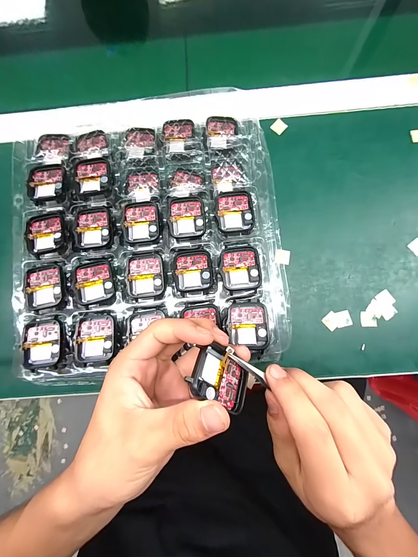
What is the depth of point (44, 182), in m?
0.254
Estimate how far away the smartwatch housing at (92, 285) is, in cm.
23.8
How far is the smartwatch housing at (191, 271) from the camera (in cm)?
23.9
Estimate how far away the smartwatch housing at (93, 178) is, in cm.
25.6
